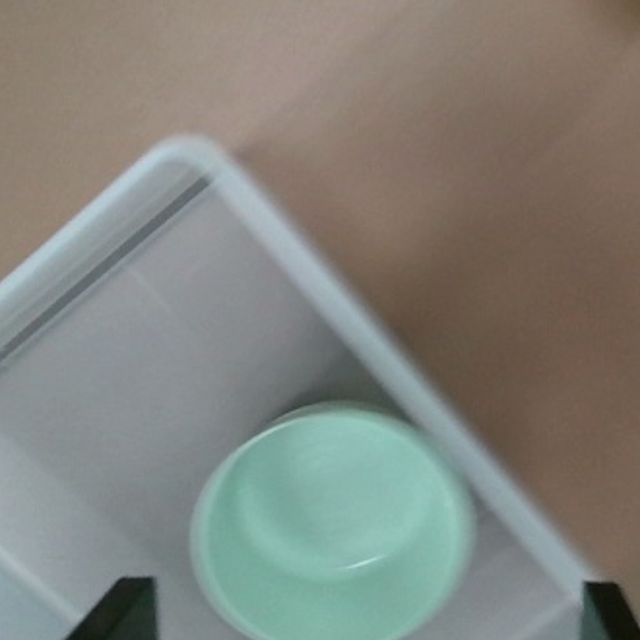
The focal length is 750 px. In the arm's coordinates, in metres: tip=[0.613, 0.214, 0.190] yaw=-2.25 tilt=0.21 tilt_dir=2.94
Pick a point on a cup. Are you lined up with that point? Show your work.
Cup: pixel (332, 528)
Where the gripper would land: (355, 330)
Error right in the picture ≈ -0.016 m
Error up in the picture ≈ -0.104 m
Picture right, in the arm's axes = (cos(yaw), sin(yaw)) = (cos(-2.25), sin(-2.25)) = (-0.628, -0.778)
Picture up, in the arm's axes = (-sin(yaw), cos(yaw)) = (0.778, -0.628)
Move = error right · picture right + error up · picture up = -0.016 · (-0.628, -0.778) + (-0.104) · (0.778, -0.628) = (-0.071, 0.078) m
Target = tip + move = (0.613, 0.214) + (-0.071, 0.078) = (0.542, 0.292) m
Distance to move = √((-0.071)² + 0.078²) = 0.105 m
Lined up (within 0.02 m)? 0.105 ≥ 0.02, so no
